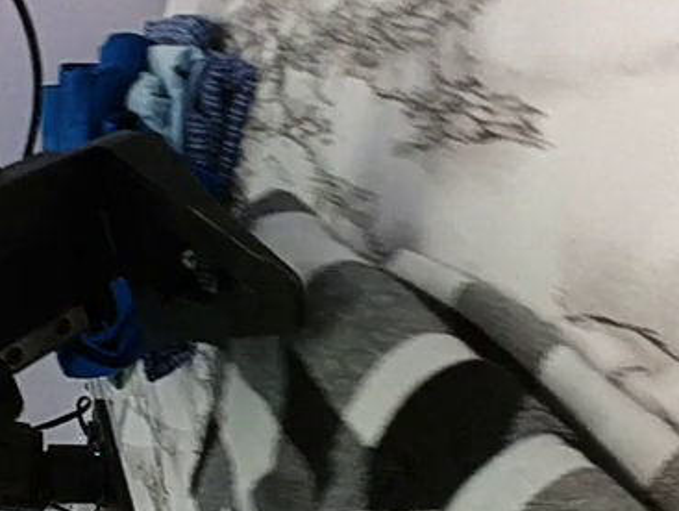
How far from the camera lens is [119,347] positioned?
0.37 m

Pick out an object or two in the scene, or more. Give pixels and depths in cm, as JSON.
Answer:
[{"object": "flannel", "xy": [443, 495], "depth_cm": 12.0}]

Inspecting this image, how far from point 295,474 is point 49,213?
0.338ft

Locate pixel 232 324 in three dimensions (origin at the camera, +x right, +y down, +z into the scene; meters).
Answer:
(-0.029, 0.018, 0.167)

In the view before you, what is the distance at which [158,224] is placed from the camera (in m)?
0.18

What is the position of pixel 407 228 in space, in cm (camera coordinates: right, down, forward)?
(2.3, -0.9, 21.4)

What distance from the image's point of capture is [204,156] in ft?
1.17

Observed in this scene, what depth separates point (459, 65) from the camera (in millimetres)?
198

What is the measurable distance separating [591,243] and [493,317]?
0.117 ft

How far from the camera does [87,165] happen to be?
0.589 ft

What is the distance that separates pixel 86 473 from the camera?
1.873 feet

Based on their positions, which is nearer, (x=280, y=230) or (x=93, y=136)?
(x=280, y=230)

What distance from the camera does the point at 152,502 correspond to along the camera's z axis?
44.9 centimetres

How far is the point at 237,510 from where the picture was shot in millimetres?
186

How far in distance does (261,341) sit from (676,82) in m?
0.13

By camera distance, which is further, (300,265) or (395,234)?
(395,234)

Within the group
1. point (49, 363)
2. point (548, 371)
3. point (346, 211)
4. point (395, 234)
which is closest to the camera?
point (548, 371)

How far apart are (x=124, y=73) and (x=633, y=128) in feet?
1.14
